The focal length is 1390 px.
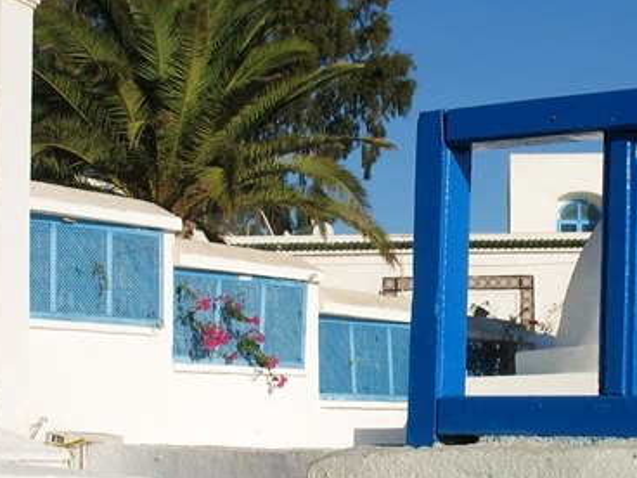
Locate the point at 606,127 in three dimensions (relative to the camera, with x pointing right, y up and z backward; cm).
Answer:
(67, 26, -322)

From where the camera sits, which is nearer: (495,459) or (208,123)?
(495,459)

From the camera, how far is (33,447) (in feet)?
37.6

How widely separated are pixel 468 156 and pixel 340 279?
20.8m

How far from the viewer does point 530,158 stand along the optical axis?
2661 cm

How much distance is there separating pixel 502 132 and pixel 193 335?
13116mm

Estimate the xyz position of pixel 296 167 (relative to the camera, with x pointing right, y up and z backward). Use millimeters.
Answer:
(-269, 937, -18644)

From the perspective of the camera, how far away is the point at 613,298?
10.4ft

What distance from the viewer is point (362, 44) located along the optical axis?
30.9m

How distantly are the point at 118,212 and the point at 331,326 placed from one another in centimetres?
451

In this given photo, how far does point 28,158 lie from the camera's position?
13.2 metres

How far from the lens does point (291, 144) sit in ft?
64.0

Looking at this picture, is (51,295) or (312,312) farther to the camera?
(312,312)

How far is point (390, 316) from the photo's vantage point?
1931 cm

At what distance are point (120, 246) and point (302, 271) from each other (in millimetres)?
3061

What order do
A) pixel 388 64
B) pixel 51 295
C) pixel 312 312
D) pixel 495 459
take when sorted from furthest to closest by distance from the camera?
pixel 388 64
pixel 312 312
pixel 51 295
pixel 495 459

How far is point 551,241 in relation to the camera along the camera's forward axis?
2263 cm

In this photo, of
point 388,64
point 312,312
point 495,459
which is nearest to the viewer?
point 495,459

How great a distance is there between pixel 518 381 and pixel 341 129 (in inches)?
815

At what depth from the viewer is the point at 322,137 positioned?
1957 cm

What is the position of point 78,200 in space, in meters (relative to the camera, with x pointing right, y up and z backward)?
(-2.36, 0.37, -14.35)

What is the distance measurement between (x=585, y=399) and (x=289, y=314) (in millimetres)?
14374
